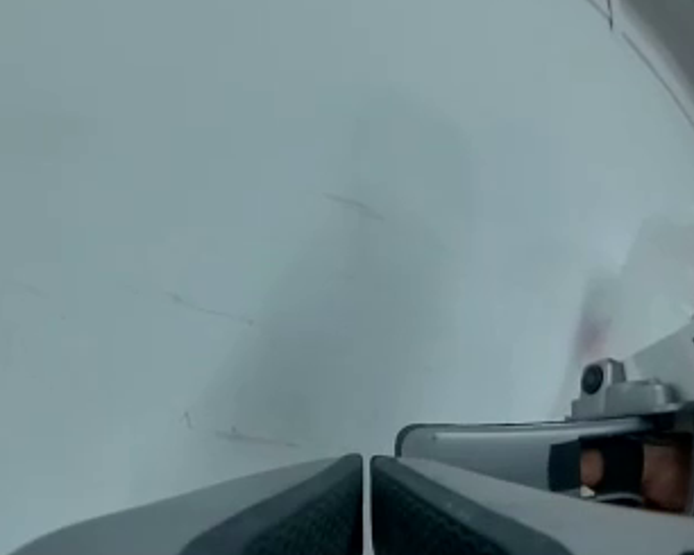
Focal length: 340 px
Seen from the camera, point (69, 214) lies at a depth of 11.9 in.
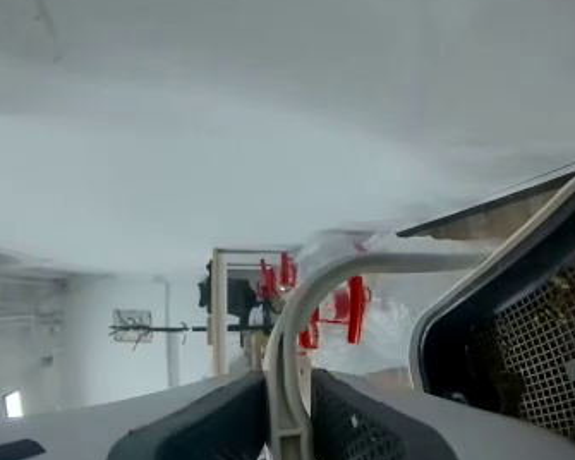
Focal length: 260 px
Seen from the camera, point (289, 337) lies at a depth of 4.1 in.
